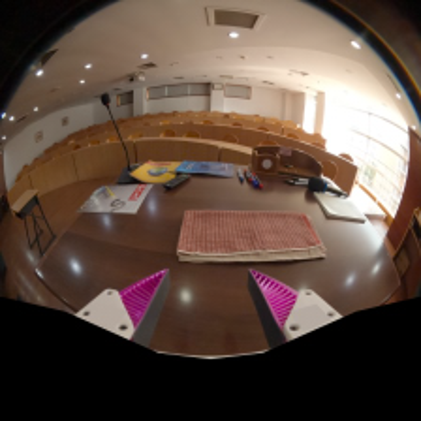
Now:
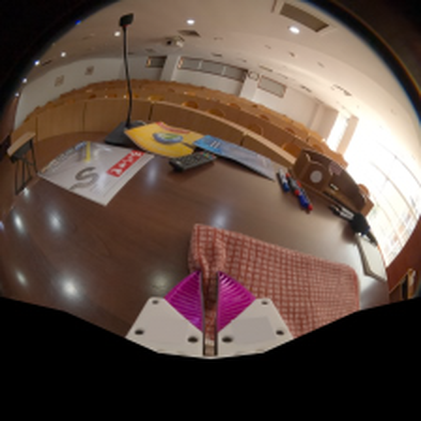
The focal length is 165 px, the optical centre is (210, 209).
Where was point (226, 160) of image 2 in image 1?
[198, 175]
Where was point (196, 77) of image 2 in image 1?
[166, 104]
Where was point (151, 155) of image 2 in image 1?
[151, 184]
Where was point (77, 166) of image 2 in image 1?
[108, 200]
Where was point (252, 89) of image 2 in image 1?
[220, 99]
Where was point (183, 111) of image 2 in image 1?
[163, 142]
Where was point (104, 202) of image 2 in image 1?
[134, 212]
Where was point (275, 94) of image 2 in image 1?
[243, 98]
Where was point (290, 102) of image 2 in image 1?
[258, 100]
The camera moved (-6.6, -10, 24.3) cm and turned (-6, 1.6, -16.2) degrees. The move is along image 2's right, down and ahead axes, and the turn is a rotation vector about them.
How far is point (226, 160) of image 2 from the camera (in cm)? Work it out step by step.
In image 1: (198, 175)
Lens distortion: small
Without the rotation = (198, 175) rotated by (6, -1.6, 16.2) degrees = (206, 154)
Shift in x = 206 − 226 = -20 px
Pixels from centre = 206 − 210 = -4 px
Depth = (focal length × move right − pixels from centre × move ahead) / shift = (165 × (-6.6) − (-4) × 24.3) / (-20) = (-1089 − (-97.2)) / (-20) = -991.8 / (-20) = 49.6 cm
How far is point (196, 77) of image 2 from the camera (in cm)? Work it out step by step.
In image 1: (166, 104)
Lens distortion: too large to triangulate
Depth ≈ 514.8 cm
